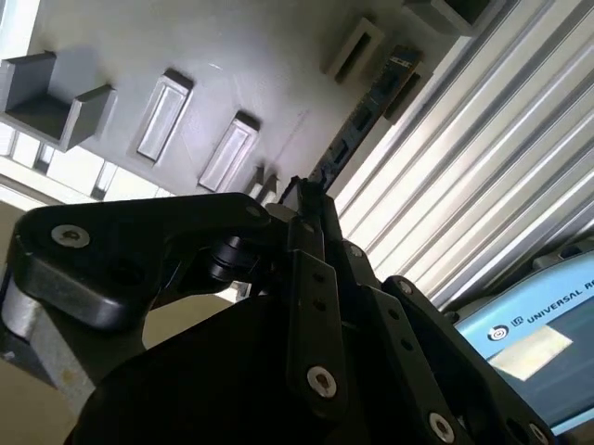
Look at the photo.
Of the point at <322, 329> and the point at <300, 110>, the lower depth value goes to the point at <322, 329>.
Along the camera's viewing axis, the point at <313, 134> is 9.4 in out.
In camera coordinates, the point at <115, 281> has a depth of 2.7 in.
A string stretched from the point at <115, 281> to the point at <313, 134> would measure 7.4 in.
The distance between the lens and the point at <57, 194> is 10.3 in.
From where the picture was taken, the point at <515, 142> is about 10.1 in away.
